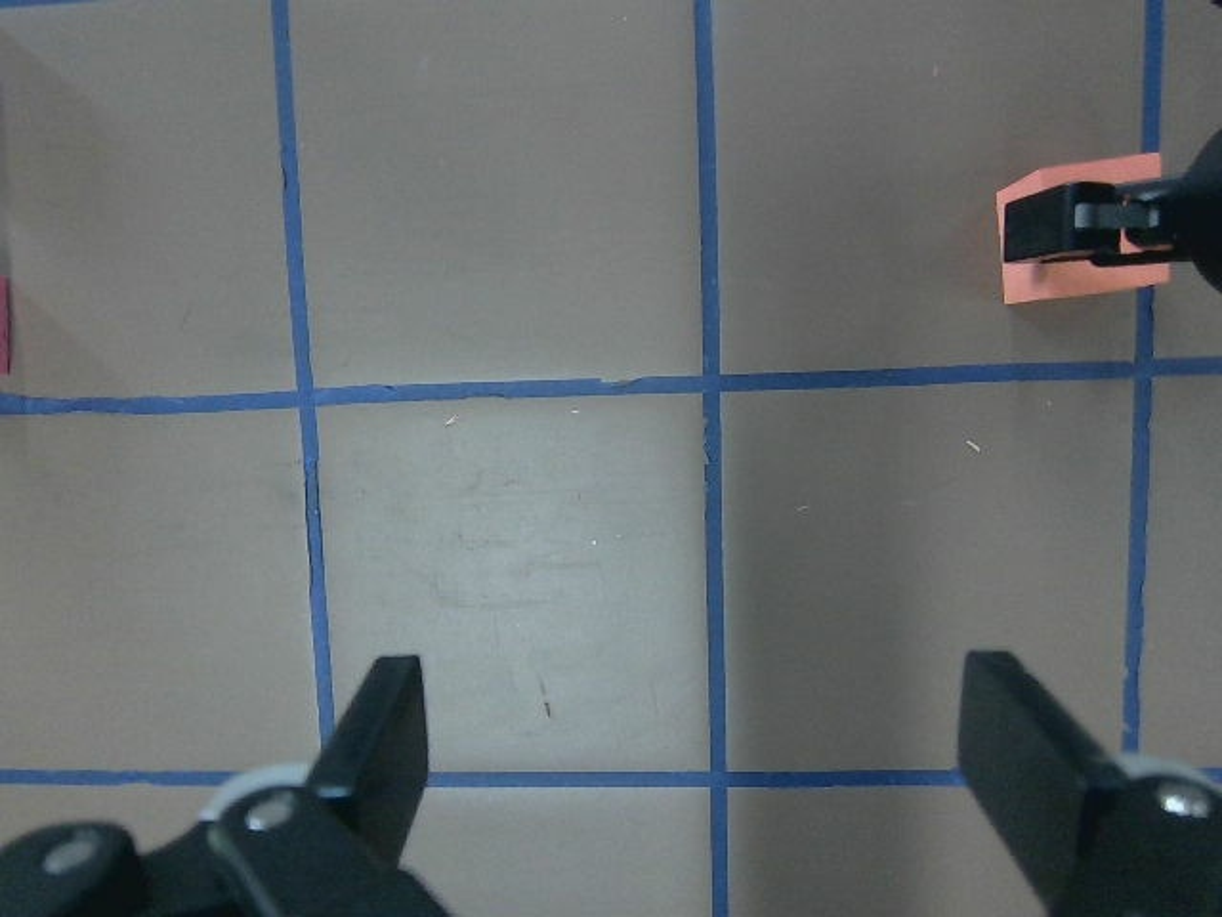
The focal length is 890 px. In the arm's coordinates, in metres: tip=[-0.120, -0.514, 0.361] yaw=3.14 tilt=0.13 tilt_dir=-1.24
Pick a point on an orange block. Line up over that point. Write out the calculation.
Orange block: at (1072, 277)
Spot straight below the gripper: (688, 471)
Offset right in the image: about 0.187 m
Offset up in the image: about 0.099 m
Image right, in the arm's axes = (cos(yaw), sin(yaw)) = (cos(3.14), sin(3.14)) = (-1.000, 0.002)
Image up, in the arm's axes = (-sin(yaw), cos(yaw)) = (-0.002, -1.000)
Move = offset right * image right + offset up * image up = 0.187 * (-1.000, 0.002) + 0.099 * (-0.002, -1.000) = (-0.187, -0.099) m
Goal = tip + move = (-0.120, -0.514) + (-0.187, -0.099) = (-0.307, -0.613) m
Distance to move = sqrt((-0.187)^2 + (-0.099)^2) = 0.212 m
Lined up before moving (within 0.02 m)? 0.212 >= 0.02, so no
